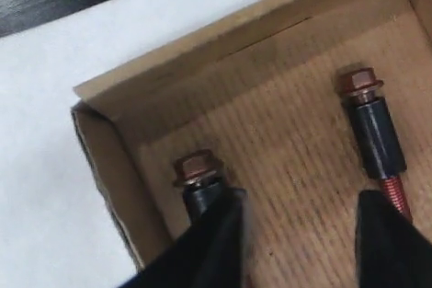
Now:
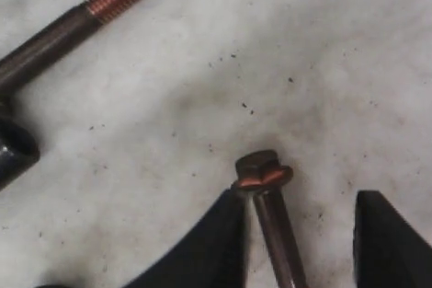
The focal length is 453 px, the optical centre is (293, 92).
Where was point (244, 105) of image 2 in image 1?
out of view
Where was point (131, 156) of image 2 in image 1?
out of view
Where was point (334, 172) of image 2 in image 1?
out of view
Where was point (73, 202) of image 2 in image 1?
out of view
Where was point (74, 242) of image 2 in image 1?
out of view
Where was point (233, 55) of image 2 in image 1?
out of view
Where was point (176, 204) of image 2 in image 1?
out of view
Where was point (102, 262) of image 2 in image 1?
out of view
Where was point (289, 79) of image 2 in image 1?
out of view
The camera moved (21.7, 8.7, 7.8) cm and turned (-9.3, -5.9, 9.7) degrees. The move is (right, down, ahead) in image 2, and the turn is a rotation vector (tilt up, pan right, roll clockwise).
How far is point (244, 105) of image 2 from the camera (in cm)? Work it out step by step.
Match in image 1: out of view, so can't triangulate
Depth: about 15.4 cm
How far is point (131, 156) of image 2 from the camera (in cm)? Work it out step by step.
Match in image 1: out of view, so can't triangulate
Depth: about 15.0 cm
